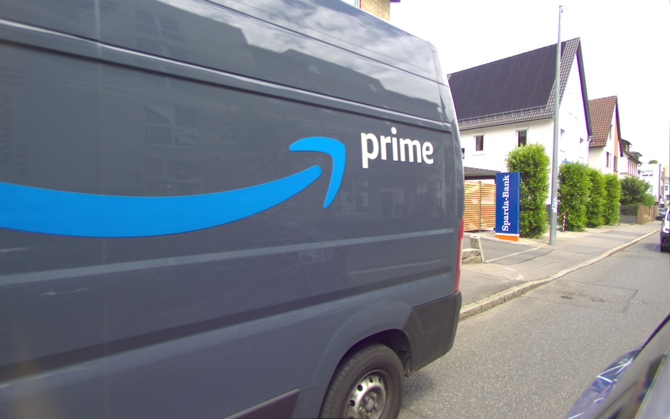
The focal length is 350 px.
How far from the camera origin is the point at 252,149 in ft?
4.71

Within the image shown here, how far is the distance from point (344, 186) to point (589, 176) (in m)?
21.4

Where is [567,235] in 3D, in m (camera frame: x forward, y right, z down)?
(15.15, 10.38, 1.24)

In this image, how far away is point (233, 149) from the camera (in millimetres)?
1385

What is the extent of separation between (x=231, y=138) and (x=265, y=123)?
0.17 metres

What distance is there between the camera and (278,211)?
1581 millimetres

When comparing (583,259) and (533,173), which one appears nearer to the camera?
(583,259)

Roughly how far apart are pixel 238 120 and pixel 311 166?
0.44 m

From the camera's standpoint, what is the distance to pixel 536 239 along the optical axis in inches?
512

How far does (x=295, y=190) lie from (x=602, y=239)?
1670cm

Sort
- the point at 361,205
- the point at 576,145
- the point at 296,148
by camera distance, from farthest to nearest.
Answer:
1. the point at 576,145
2. the point at 361,205
3. the point at 296,148

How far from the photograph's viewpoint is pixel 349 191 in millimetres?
1784

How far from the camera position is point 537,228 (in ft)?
45.9

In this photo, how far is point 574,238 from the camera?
13.9 metres

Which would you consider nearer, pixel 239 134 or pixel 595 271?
pixel 239 134

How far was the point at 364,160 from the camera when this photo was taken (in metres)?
2.11

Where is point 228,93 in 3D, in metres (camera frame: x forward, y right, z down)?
(1.37, -0.40, -0.43)

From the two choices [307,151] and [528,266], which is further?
[528,266]

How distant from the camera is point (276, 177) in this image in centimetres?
159

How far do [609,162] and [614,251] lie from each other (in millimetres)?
29911

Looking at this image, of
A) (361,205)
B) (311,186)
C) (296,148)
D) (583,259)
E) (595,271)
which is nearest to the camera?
(296,148)

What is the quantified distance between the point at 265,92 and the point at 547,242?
45.0 ft

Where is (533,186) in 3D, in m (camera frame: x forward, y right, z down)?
(14.01, 8.20, -0.74)
